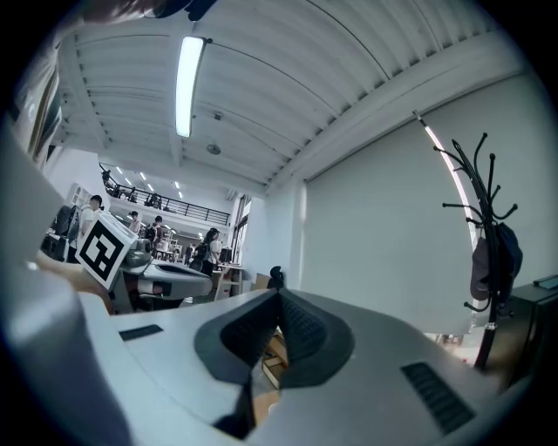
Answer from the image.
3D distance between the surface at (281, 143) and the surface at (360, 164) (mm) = 1214
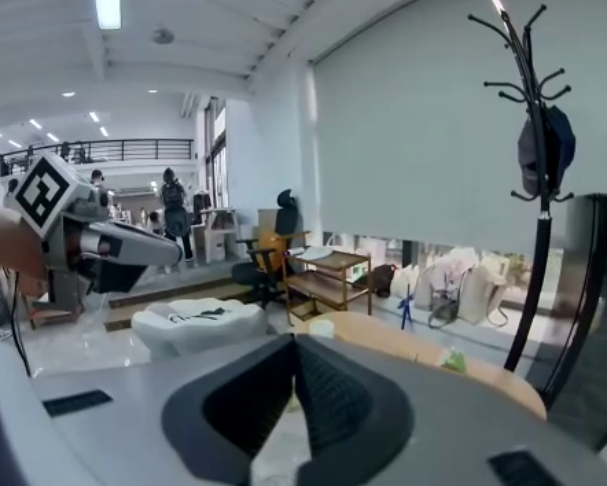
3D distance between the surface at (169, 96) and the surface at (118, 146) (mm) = 2104
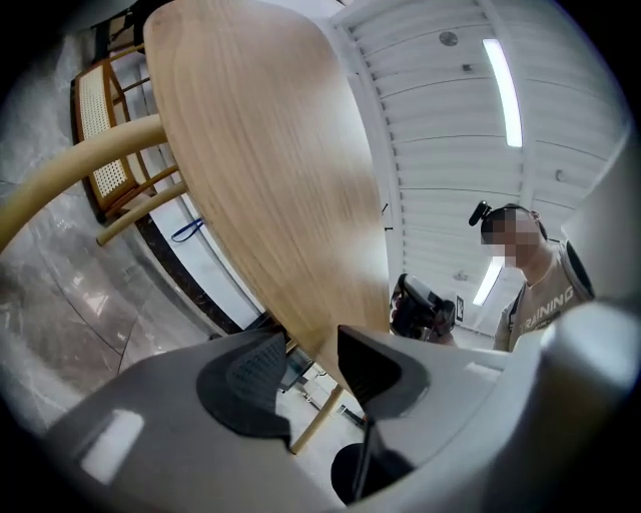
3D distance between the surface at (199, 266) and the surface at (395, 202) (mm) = 2739
